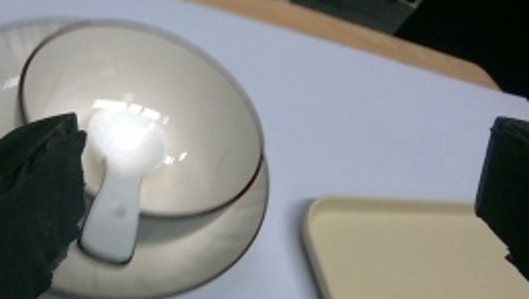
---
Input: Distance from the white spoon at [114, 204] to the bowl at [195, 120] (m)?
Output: 0.103m.
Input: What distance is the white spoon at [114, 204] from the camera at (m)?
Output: 0.153m.
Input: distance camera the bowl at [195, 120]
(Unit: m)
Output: 0.248m.
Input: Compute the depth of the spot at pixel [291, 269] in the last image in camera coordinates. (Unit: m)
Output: 0.275m.
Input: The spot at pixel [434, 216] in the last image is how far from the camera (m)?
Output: 0.384m.
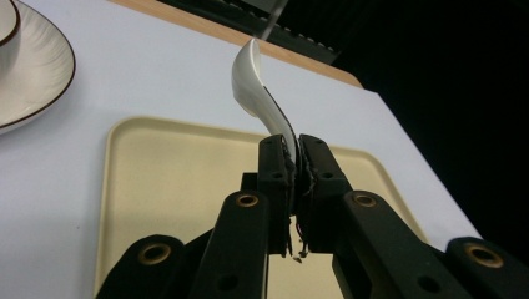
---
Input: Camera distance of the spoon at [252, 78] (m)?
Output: 0.123m.
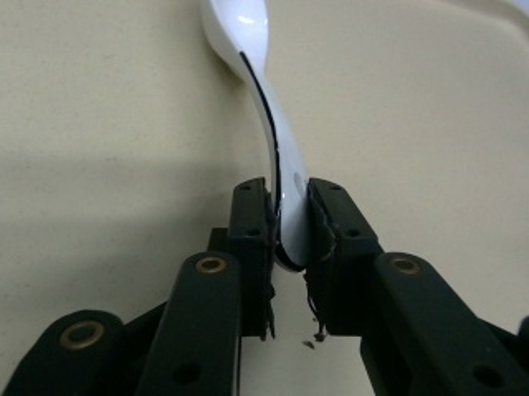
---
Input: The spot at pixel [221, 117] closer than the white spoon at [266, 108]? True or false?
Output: False.
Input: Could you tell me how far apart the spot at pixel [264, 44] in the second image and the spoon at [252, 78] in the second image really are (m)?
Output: 0.483m.
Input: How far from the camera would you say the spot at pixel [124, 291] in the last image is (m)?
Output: 0.095m.
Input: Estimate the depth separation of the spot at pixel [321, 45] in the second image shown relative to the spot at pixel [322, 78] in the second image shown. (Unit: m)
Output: 1.960m.
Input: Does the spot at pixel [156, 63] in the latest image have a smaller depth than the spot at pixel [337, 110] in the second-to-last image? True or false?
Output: True.
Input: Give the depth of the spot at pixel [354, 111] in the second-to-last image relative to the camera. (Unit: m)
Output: 0.537m.
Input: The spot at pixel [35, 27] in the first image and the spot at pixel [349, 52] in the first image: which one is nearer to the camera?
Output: The spot at pixel [35, 27] in the first image.
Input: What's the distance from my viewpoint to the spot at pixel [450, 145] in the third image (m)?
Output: 0.188m.
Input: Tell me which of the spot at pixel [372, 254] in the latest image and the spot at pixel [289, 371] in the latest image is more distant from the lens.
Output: The spot at pixel [289, 371] in the latest image.
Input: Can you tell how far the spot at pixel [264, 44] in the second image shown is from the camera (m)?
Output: 0.567m.
